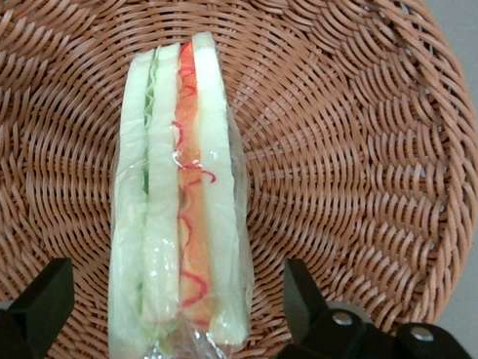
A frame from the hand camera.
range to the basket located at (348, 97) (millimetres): 223
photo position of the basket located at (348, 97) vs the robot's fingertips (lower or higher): higher
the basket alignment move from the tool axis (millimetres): 95 to the right; 70 up
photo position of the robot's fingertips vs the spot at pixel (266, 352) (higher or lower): higher
